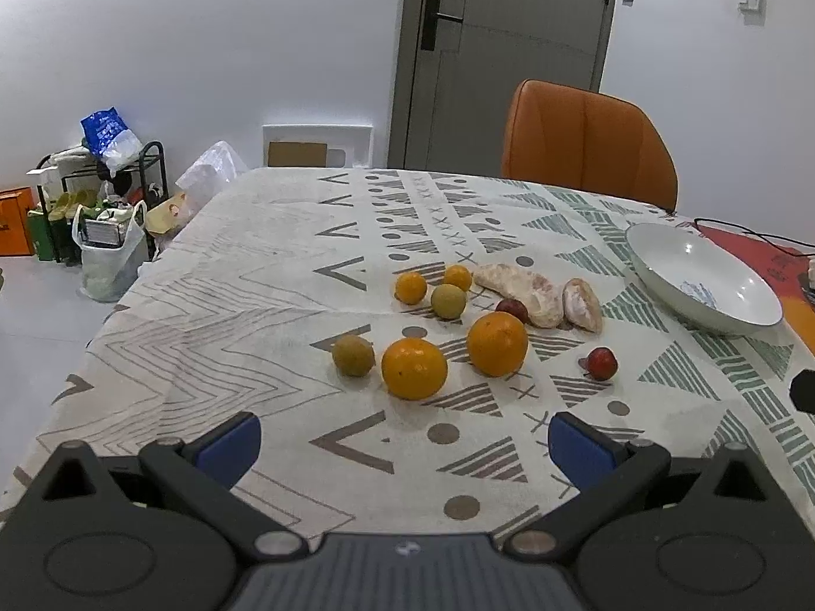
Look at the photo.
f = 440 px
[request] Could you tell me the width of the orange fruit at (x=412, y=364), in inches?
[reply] 1.5 in.
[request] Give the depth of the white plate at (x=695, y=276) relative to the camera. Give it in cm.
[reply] 44.4 cm.
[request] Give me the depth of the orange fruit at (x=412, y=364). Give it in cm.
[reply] 24.9 cm.
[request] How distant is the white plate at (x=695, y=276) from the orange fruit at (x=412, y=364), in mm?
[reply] 404 mm.
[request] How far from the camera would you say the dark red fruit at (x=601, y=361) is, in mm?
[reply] 283 mm.
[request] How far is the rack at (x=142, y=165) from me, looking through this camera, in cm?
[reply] 145.4 cm.
